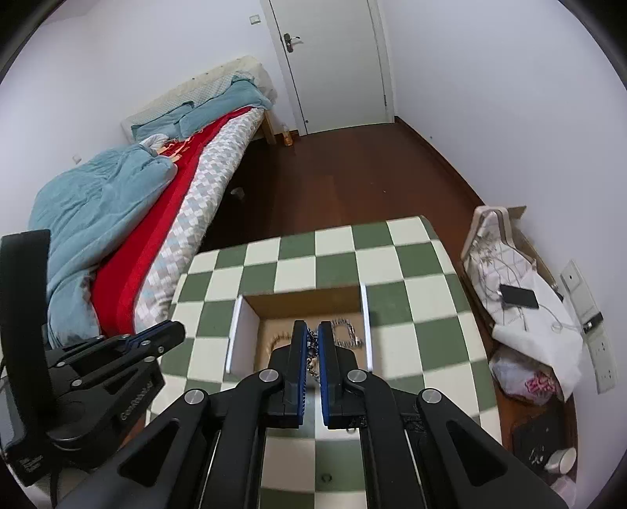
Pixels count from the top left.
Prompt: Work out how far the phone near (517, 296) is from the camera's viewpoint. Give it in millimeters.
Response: 521 millimeters

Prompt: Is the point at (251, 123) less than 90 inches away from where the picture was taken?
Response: yes

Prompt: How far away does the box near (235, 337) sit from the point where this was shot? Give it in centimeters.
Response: 30.7 centimeters

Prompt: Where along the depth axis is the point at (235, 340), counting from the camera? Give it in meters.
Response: 0.306 meters

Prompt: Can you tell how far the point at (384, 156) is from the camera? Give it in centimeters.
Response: 154.8 centimeters

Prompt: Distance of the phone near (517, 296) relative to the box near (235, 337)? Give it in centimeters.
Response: 74.7 centimeters

